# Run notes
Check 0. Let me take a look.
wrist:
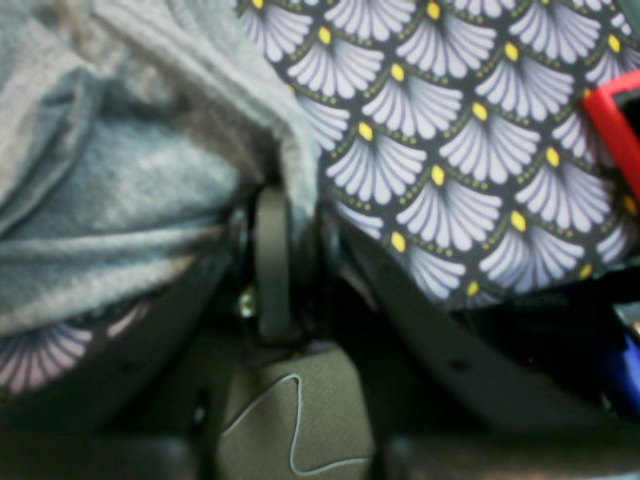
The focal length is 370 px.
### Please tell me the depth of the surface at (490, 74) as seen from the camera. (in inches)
5.2

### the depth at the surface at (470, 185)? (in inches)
4.9

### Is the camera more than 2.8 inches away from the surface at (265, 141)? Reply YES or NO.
YES.

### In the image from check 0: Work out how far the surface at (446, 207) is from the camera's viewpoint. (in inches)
4.8

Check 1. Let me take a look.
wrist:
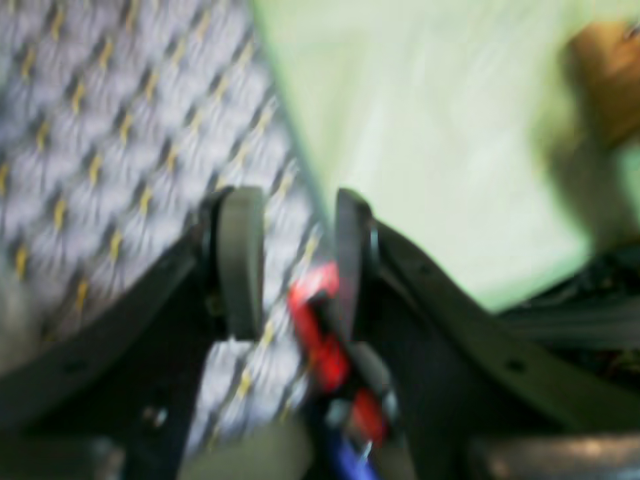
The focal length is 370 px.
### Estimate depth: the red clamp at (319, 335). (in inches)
7.8

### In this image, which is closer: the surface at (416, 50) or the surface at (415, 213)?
surface at (415, 213)

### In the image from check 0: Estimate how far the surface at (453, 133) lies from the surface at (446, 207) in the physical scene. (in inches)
1.0

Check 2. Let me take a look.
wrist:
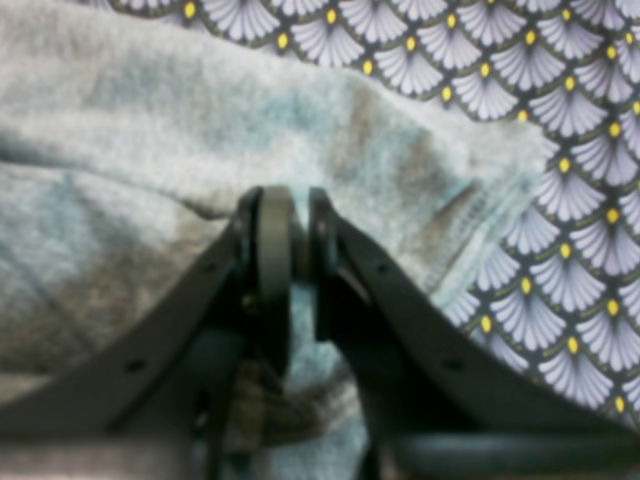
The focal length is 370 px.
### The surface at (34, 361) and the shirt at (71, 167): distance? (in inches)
2.2

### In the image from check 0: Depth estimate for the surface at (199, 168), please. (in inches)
4.2

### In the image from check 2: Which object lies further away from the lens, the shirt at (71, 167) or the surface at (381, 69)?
surface at (381, 69)

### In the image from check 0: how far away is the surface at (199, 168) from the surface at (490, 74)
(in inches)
4.1

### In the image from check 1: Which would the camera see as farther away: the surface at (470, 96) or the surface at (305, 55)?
surface at (470, 96)

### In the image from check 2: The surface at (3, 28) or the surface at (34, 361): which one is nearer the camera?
surface at (34, 361)

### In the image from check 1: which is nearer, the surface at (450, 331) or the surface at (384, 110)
surface at (450, 331)

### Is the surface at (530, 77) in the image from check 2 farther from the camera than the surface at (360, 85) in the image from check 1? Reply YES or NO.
NO.

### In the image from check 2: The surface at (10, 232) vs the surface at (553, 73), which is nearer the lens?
surface at (10, 232)

